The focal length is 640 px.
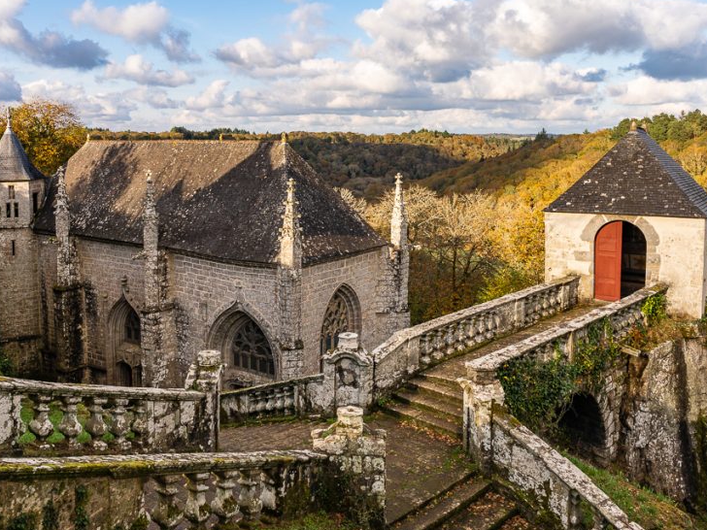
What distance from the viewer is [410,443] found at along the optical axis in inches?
380

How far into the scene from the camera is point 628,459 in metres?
14.2

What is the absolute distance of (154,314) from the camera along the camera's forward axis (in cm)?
1913

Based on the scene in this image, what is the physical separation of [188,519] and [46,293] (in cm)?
2146

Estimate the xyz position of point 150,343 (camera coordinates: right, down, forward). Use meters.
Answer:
(-6.04, 2.33, 19.29)

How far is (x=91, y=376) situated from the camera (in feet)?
76.2

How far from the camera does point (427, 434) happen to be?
9.96 m

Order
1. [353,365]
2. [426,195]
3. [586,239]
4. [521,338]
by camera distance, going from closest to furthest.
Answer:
[353,365] → [521,338] → [586,239] → [426,195]

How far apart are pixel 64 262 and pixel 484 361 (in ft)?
56.2

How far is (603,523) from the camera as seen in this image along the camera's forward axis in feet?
25.0

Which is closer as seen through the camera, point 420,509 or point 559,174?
point 420,509

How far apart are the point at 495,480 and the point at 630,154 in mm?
12639

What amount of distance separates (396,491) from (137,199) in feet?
55.2

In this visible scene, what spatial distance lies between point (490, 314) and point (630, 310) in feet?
12.2

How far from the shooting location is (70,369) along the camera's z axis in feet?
75.1

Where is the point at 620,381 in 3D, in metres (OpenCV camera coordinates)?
(5.96, 2.61, 14.02)

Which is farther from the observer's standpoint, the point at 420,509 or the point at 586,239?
the point at 586,239

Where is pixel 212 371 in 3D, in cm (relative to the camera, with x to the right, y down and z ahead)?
(-191, 144, 874)

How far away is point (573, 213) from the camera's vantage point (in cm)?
1747

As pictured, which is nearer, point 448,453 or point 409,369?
point 448,453

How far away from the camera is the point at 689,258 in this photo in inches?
625

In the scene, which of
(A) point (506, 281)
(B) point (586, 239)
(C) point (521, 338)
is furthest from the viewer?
(A) point (506, 281)

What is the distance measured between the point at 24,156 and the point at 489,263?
22500 millimetres
